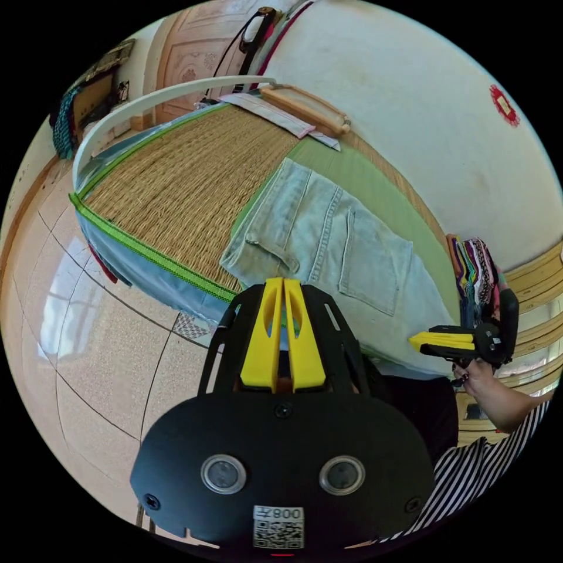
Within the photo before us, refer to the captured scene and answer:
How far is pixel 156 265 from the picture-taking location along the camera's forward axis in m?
0.212

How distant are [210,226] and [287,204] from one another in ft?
0.498

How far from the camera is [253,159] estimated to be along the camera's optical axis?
0.360m

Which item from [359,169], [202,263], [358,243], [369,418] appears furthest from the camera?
[359,169]

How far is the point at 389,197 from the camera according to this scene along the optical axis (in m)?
0.622

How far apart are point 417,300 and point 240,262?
0.541 meters

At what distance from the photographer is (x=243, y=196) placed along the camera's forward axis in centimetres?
31.2

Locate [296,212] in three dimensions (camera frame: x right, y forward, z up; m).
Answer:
(0.023, 0.310, 0.150)

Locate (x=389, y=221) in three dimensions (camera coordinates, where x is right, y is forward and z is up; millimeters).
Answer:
(403, 537, 252)

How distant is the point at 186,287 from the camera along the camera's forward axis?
247 millimetres

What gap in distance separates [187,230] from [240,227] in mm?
93

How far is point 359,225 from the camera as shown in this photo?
370 millimetres

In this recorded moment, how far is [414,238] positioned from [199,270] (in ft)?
2.791

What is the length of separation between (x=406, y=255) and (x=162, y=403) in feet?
4.629

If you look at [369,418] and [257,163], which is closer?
[369,418]

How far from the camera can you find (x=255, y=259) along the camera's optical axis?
0.230m

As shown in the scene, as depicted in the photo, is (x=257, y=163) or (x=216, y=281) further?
(x=257, y=163)

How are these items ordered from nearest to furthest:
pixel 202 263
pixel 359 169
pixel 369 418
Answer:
pixel 369 418
pixel 202 263
pixel 359 169

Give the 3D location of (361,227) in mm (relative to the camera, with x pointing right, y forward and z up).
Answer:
(191, 372, 148)

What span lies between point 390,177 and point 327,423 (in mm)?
1179

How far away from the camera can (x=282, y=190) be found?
0.310 m

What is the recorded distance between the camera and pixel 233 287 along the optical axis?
25.4cm

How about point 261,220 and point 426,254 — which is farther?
point 426,254
